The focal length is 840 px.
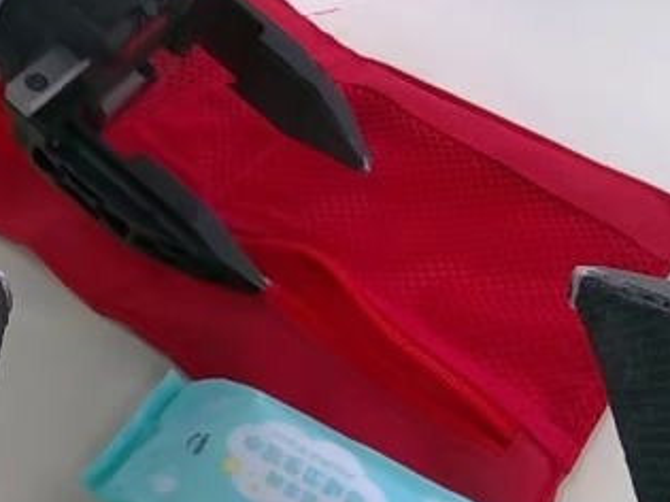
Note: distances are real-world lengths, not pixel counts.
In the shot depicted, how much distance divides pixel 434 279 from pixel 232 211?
0.225 ft

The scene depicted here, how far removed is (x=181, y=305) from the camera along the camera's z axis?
24.2 centimetres

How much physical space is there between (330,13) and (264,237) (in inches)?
6.39

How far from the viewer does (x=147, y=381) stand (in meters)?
0.230

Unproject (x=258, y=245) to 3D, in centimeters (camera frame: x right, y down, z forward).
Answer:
(-2.5, -0.2, 26.0)

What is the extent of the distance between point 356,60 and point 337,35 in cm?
3.0

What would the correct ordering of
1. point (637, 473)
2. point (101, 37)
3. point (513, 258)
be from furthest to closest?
point (513, 258) > point (101, 37) > point (637, 473)

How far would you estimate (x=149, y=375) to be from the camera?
23.1 cm

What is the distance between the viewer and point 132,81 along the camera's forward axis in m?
0.238

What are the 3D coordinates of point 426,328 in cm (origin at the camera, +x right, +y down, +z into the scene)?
(2.6, 2.3, 25.5)

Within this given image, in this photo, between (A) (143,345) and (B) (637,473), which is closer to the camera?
(B) (637,473)

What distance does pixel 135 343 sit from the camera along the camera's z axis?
0.778 feet

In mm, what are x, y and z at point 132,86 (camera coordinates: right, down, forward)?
(-60, -49, 239)

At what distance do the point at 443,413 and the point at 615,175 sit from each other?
0.456 ft

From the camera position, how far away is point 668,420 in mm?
88

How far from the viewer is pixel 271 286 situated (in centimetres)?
25.3

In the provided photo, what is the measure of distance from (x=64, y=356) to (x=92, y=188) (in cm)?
4.9

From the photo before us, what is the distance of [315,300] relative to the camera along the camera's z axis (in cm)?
25.2

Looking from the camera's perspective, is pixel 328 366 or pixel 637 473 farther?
pixel 328 366

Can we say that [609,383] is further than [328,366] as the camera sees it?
No

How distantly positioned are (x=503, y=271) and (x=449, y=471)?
80 millimetres

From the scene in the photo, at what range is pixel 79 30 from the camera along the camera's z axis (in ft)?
0.694

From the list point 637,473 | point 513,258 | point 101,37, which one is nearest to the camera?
point 637,473
